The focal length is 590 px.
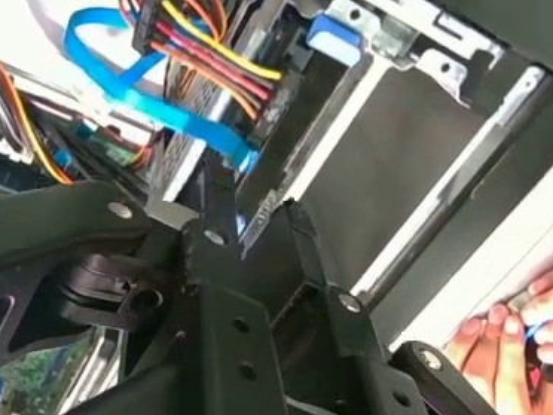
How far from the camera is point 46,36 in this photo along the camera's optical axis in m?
0.325

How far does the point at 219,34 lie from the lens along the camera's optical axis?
0.243 metres

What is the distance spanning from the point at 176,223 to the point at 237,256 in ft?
0.052

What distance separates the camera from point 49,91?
0.337 meters

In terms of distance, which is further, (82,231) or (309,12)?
(309,12)

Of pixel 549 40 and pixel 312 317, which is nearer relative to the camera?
pixel 312 317

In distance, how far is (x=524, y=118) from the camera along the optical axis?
0.199 metres

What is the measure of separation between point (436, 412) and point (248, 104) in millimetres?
116

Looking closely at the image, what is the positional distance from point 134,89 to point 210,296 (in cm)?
11.0

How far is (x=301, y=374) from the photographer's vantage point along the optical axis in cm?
11.4

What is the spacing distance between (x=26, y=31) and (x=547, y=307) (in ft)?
1.298

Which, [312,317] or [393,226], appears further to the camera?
[393,226]

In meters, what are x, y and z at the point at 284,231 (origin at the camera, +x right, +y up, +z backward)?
(0.002, -0.006, -0.148)

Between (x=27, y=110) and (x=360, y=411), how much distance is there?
24.2 cm

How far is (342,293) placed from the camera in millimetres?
130

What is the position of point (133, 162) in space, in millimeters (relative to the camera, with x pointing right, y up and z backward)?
(-74, 23, -300)

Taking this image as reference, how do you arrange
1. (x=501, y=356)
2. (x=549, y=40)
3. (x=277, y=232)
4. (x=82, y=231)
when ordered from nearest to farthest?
(x=82, y=231) < (x=277, y=232) < (x=549, y=40) < (x=501, y=356)

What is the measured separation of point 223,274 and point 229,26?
0.526 feet

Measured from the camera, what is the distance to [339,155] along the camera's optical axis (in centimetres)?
34.4

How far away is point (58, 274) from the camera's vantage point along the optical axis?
0.325ft

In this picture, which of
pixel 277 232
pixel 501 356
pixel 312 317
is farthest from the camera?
pixel 501 356

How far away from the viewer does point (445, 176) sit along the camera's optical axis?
21.0 centimetres

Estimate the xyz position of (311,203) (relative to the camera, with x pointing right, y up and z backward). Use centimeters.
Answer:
(2.0, 0.2, -35.2)
